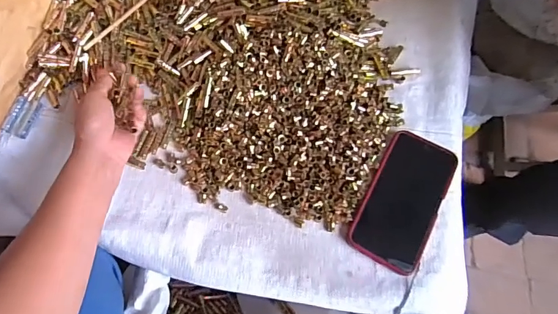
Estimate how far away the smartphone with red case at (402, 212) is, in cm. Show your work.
Opposite edges: (433, 142), (375, 262)
Real span ~ 15.9 cm
Span in the image = sqrt((433 - 375)**2 + (262 - 142)**2) = 133 px
Focal length ~ 410 px
Depth = focal length * real span / span in the image = 410 * 15.9 / 133 = 49.0 cm
